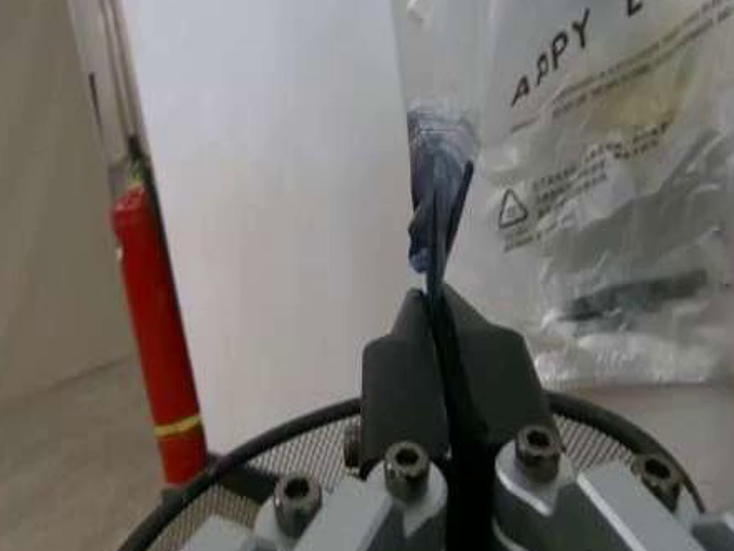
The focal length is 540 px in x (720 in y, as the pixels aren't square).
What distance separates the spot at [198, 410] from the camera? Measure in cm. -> 100.5 centimetres
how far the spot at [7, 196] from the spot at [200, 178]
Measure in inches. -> 59.6 inches
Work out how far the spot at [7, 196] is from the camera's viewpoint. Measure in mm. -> 1944 millimetres
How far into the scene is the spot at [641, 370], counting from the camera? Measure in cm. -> 43.1 centimetres
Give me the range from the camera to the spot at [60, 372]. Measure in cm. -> 205.3 centimetres
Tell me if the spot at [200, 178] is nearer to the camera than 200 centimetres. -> yes
